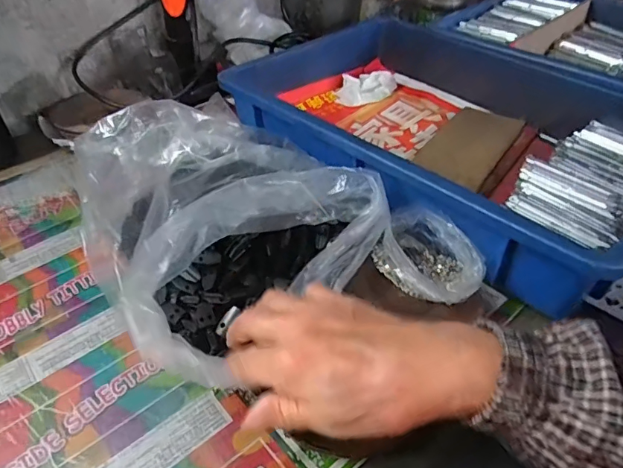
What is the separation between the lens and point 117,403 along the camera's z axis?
0.316m

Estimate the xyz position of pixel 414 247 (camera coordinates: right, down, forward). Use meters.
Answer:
(0.089, 0.012, 0.406)

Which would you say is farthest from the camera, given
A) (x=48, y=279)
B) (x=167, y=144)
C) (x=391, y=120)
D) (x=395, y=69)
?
(x=395, y=69)

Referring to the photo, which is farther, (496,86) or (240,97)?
(496,86)

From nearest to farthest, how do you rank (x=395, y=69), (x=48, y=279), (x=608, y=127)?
(x=48, y=279), (x=608, y=127), (x=395, y=69)

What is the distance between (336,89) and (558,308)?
0.406 m

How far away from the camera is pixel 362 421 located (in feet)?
0.759

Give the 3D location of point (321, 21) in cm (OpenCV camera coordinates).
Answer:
(1.6, -32.4, 71.4)

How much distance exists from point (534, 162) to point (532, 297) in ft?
0.576

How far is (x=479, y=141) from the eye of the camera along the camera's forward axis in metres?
0.539

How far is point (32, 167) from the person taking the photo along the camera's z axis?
0.517 meters

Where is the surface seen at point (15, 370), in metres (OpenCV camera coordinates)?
(-0.212, 0.098, 0.332)

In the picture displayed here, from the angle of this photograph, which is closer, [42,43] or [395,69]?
[42,43]

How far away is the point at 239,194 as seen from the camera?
0.377 m

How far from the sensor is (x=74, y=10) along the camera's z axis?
21.64 inches

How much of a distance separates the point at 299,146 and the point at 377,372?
0.297 metres

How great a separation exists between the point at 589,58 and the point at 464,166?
0.317 meters

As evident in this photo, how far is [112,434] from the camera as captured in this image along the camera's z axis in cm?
29.8

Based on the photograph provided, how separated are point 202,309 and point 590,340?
25.0 centimetres

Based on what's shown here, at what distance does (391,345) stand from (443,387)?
31 millimetres

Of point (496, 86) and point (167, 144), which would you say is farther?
point (496, 86)

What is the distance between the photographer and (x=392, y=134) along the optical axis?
1.842 ft

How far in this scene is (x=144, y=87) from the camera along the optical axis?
0.619 m
